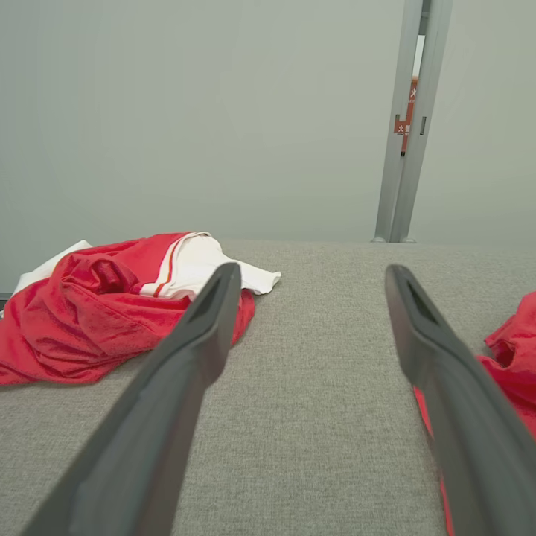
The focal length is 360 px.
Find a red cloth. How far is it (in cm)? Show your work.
Pixel: (78, 324)
Endpoints: (65, 256), (90, 381)
Size in pixels = √((90 − 65)² + (381 − 256)²) = 127 px
Physical size ≈ 9.6 cm
Depth = focal length × physical size ÷ size in pixels = 360 × 9.6 ÷ 127 = 27.2 cm
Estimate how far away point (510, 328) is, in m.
0.26
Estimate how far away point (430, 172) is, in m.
0.75
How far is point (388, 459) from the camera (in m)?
0.22
